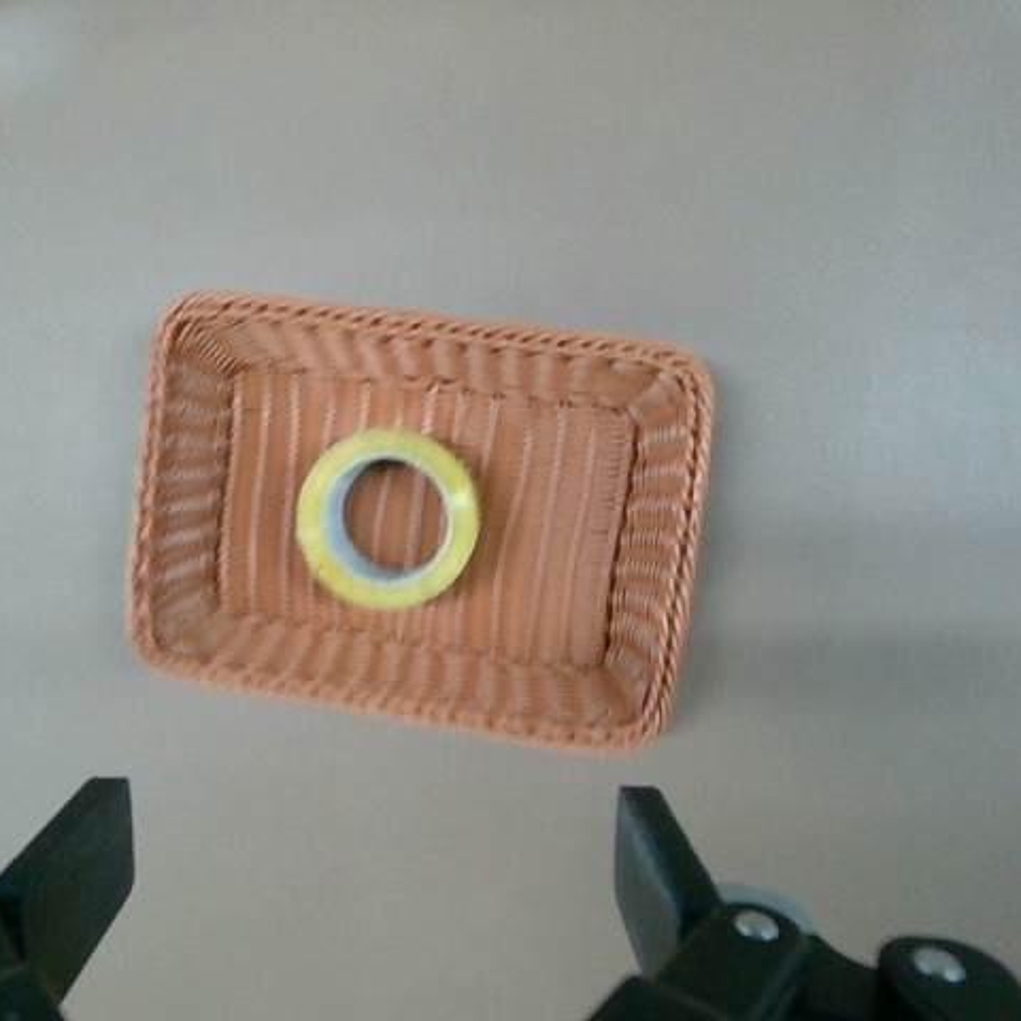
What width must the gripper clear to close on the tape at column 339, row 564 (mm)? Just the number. 118
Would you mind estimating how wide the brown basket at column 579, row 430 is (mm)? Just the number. 343
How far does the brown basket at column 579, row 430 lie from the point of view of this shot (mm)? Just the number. 540
